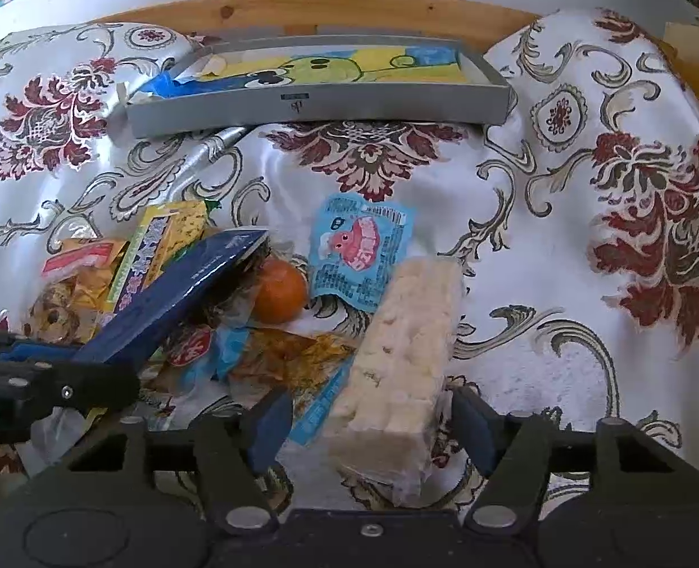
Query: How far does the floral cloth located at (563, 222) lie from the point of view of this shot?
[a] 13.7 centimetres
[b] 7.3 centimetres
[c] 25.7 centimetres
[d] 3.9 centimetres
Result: [c] 25.7 centimetres
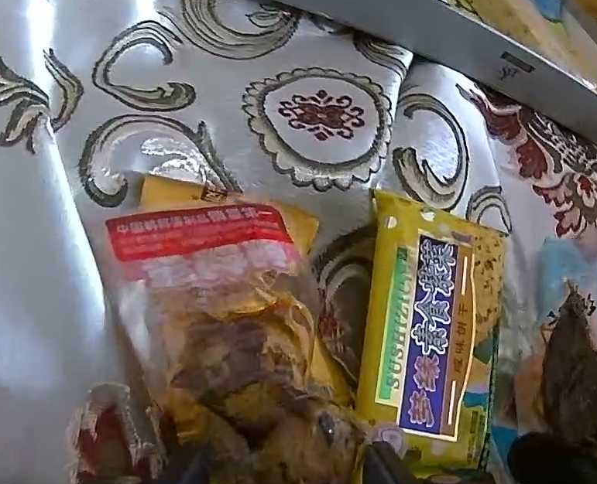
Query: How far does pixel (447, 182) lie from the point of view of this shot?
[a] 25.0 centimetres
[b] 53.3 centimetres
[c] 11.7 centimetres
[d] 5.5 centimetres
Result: [a] 25.0 centimetres
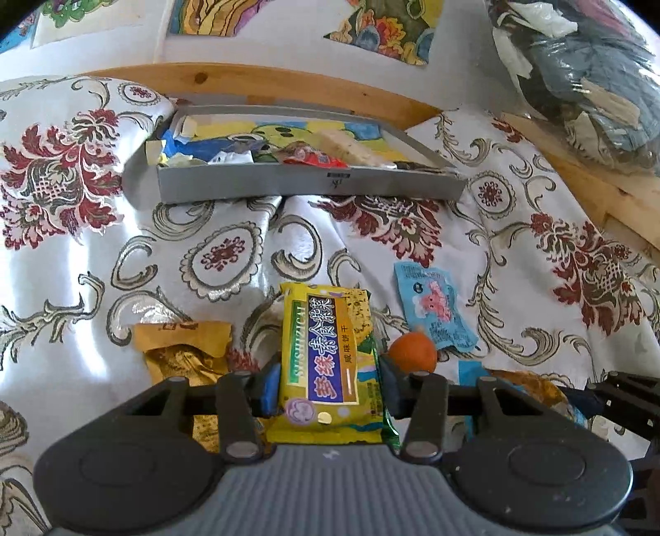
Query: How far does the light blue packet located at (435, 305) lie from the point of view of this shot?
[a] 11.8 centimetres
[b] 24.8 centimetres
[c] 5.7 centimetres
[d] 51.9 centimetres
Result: [b] 24.8 centimetres
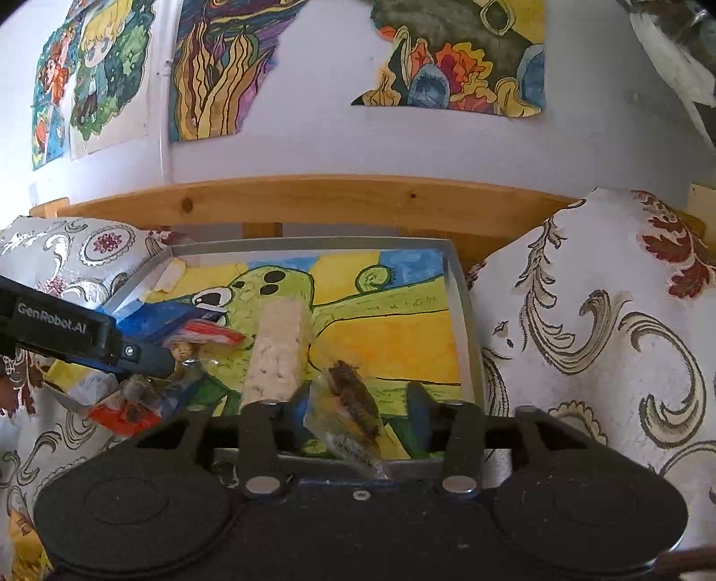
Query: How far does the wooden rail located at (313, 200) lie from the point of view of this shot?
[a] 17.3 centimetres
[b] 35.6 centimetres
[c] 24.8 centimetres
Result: [b] 35.6 centimetres
